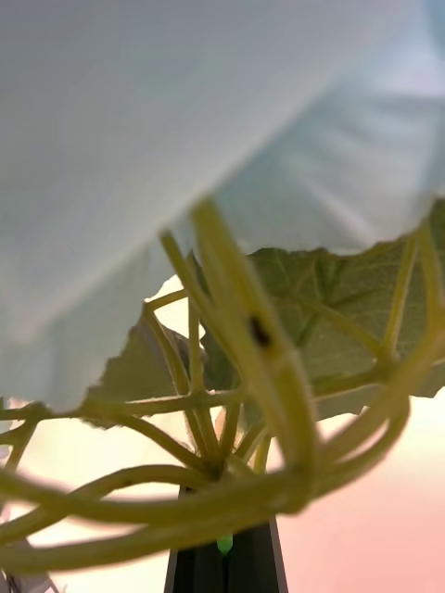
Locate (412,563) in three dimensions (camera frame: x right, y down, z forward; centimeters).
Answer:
(11.5, 15.7, 21.3)

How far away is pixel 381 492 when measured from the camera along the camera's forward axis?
0.226 meters

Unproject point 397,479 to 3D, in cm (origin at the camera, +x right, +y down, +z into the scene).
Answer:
(11.1, 11.3, 22.4)

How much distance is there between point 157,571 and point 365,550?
0.542 ft

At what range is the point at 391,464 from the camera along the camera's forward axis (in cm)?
22.6

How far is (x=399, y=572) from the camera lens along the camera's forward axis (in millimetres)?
215

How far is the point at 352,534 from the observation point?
23.0 cm

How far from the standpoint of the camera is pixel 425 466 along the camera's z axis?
21.8 centimetres

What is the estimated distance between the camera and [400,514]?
0.220 meters

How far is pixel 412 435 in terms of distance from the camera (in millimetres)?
223

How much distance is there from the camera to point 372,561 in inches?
8.75

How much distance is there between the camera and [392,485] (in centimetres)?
22.4

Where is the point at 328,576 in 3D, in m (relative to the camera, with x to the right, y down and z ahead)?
(0.071, 0.180, 0.232)
